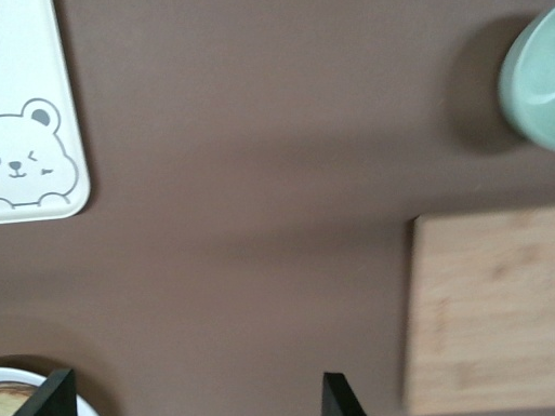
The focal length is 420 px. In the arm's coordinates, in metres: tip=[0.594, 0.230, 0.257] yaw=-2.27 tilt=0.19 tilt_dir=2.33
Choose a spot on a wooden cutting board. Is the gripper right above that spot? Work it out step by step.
Wooden cutting board: at (491, 343)
Spot straight below the gripper: (222, 211)
Offset right in the image ≈ 0.287 m
Offset up in the image ≈ -0.148 m
Image right, in the arm's axes = (cos(yaw), sin(yaw)) = (cos(-2.27), sin(-2.27)) = (-0.644, -0.765)
Image up, in the arm's axes = (-sin(yaw), cos(yaw)) = (0.765, -0.644)
Move = offset right × image right + offset up × image up = 0.287 × (-0.644, -0.765) + (-0.148) × (0.765, -0.644) = (-0.298, -0.124) m
New position = tip + move = (0.594, 0.230) + (-0.298, -0.124) = (0.296, 0.106) m
Length of the move = √((-0.298)² + (-0.124)²) = 0.323 m
Lined up (within 0.02 m)? 0.323 ≥ 0.02, so no
